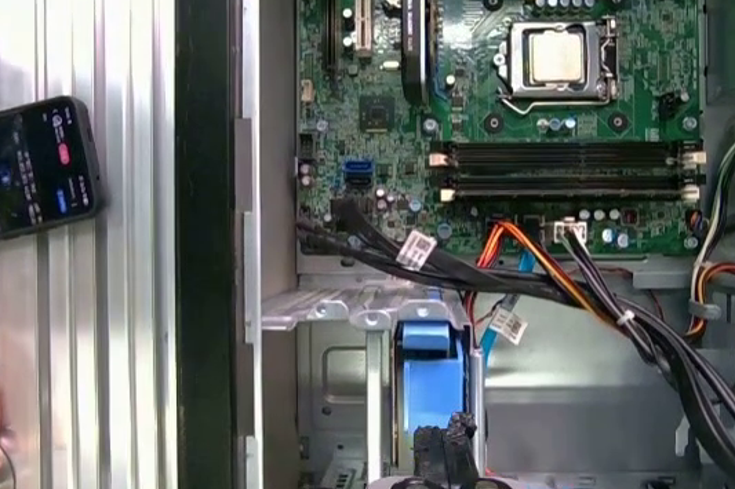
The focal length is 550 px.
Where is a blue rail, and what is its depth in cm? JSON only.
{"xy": [425, 375], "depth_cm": 19.2}
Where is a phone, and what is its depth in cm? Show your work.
Location: (29, 168)
Edges: (12, 109), (38, 227)
Size in pixels = sqrt((38 - 12)^2 + (227 - 109)^2) = 121 px
Physical size ≈ 7.7 cm
Distance from the camera = focal length * physical size / size in pixels = 550 * 7.7 / 121 = 35.0 cm
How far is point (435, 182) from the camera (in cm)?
31.4
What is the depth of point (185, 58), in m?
0.177
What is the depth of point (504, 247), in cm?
30.4
